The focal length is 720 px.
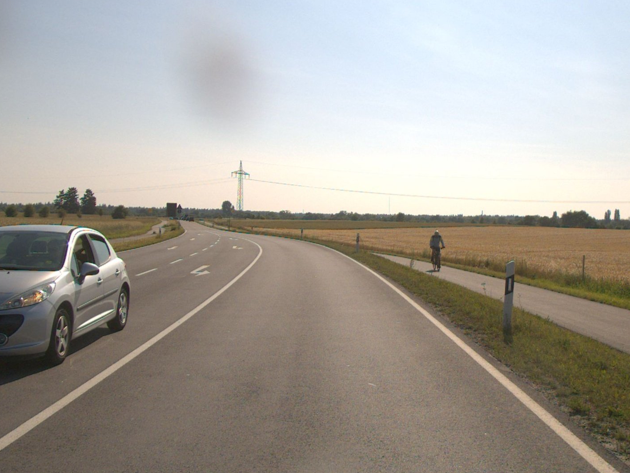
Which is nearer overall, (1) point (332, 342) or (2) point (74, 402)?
(2) point (74, 402)

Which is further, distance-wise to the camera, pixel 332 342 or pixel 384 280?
pixel 384 280

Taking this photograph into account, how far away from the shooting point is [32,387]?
6.91 m

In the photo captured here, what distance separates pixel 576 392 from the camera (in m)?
6.59

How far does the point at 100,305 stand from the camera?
30.7ft

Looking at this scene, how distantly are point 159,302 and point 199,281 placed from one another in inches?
200

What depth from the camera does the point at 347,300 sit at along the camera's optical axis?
1431 cm

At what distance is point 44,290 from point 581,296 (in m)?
16.8

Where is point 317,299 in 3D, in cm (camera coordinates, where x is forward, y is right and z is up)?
(1476, 6, -123)

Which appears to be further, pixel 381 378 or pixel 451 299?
pixel 451 299

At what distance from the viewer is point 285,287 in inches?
683

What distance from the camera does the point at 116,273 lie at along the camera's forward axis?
33.8 feet

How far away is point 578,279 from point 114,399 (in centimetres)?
2158

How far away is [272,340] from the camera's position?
9645mm

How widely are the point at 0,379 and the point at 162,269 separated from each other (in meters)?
16.6

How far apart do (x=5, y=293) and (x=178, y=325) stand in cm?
361

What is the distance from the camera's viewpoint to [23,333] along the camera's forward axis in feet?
24.7

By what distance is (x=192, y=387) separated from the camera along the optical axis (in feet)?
22.7

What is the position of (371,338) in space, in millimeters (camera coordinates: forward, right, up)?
(9752, 771, -1320)

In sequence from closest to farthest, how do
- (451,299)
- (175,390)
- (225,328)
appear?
(175,390) < (225,328) < (451,299)

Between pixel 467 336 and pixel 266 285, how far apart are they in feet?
28.8

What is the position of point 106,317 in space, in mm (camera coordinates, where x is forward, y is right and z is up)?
(9656, -2756, -1016)

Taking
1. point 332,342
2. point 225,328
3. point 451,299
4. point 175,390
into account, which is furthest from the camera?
point 451,299
